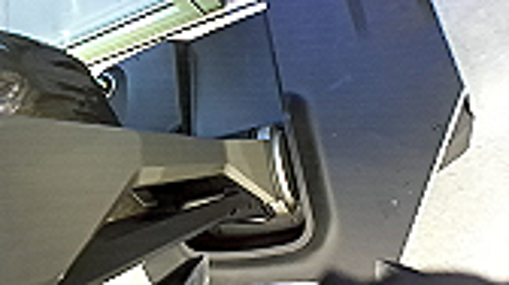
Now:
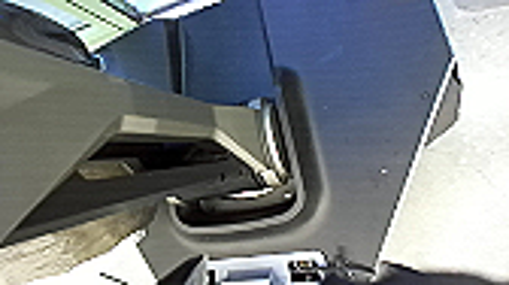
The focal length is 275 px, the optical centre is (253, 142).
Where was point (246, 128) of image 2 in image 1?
[257, 163]
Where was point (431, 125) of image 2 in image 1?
[444, 153]
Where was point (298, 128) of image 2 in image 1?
[307, 156]
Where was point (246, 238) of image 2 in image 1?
[254, 265]
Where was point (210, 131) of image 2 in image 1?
[221, 167]
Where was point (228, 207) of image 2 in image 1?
[236, 230]
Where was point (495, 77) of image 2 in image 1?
[508, 101]
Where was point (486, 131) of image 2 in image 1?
[500, 156]
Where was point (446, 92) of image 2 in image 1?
[458, 122]
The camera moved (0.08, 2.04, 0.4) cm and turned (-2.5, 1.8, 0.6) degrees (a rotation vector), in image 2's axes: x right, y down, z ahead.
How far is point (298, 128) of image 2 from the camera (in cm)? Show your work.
Same point in image 1: (307, 156)
Lens distortion: small
Corrected for the turn = (307, 156) rotated by (2.5, -1.8, -0.6) degrees = (298, 143)
Disparity in y = 143 - 128 = 15 px
Pixels from centre = 143 - 142 = 1 px
Depth = (focal length × move down - pixels from centre × move ahead) / disparity = (275 × 2.04 - 1 × 0.4) / 15 = (561 - 0.4) / 15 = 560.6 / 15 = 37.4 cm
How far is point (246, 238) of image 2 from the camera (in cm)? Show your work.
Same point in image 1: (254, 265)
Lens distortion: small
Corrected for the turn = (254, 265) rotated by (2.5, -1.8, -0.6) degrees = (247, 251)
Disparity in y = 251 - 238 = 13 px
Pixels from centre = 251 - 142 = 109 px
Depth = (focal length × move down - pixels from centre × move ahead) / disparity = (275 × 2.04 - 109 × 0.4) / 13 = (561 - 43.6) / 13 = 517.4 / 13 = 39.8 cm
